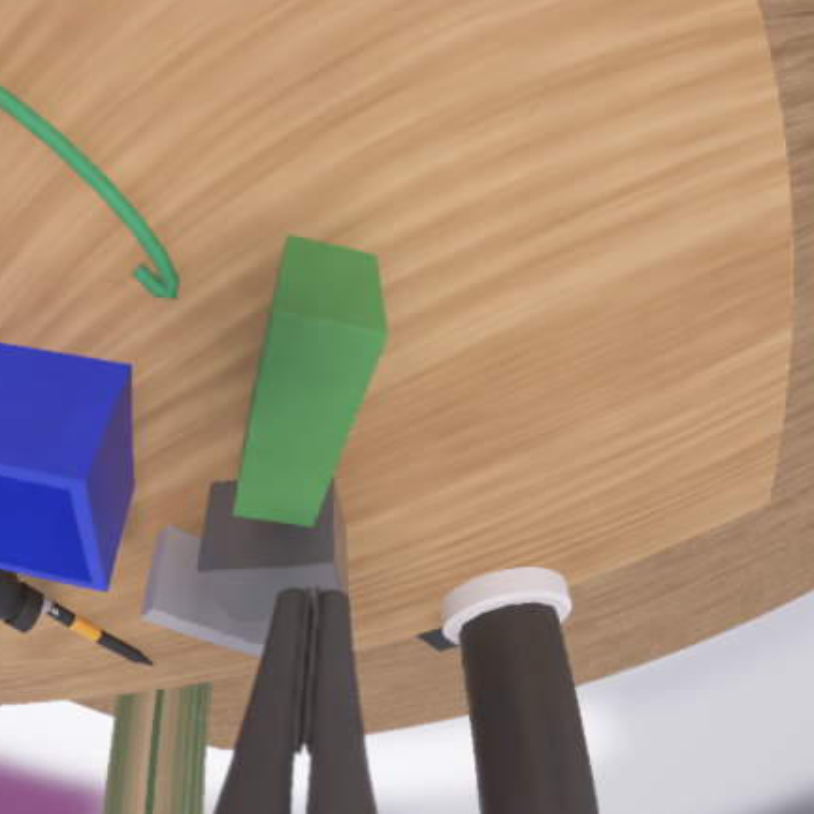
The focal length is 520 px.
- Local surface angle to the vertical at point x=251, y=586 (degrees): 90°
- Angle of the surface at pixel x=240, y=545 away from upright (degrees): 0°
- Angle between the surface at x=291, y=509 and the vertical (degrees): 90°
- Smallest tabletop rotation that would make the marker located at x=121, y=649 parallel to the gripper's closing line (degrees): 66°
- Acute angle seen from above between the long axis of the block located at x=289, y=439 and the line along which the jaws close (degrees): 74°
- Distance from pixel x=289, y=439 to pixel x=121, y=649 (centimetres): 32.8 cm
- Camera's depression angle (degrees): 47°
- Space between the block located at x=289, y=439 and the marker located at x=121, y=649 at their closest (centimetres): 24.2 cm
